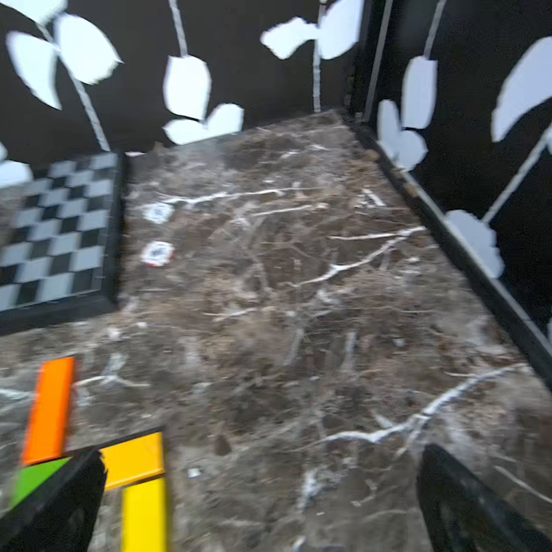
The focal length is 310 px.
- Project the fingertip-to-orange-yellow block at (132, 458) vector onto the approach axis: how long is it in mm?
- 105 mm
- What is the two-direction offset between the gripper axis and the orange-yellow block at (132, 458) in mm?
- 104 mm to the left, 149 mm down
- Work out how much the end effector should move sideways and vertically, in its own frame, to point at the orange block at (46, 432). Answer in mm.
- 186 mm to the left, 145 mm down
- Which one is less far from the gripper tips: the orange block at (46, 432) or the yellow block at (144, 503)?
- the yellow block
